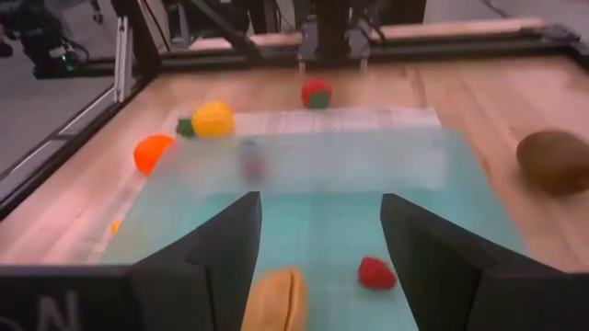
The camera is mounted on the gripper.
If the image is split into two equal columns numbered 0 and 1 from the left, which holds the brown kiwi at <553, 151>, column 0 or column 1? column 1
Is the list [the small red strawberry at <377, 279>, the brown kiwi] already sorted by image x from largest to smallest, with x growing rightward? no
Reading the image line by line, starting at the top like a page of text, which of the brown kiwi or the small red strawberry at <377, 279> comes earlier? the brown kiwi
